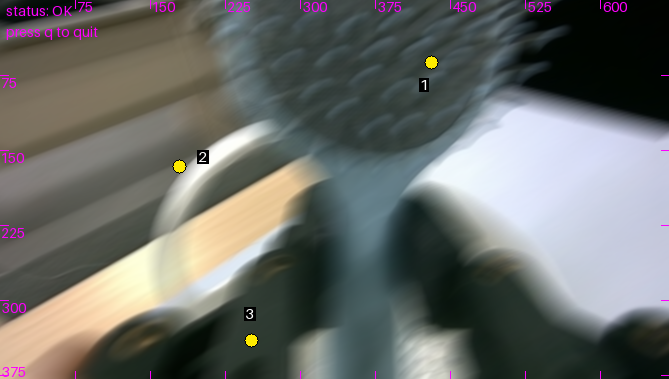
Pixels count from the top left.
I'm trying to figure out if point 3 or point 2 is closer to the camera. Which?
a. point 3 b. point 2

a. point 3

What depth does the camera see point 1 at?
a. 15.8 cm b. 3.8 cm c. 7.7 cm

c. 7.7 cm

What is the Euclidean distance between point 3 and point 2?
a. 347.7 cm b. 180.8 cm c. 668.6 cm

b. 180.8 cm

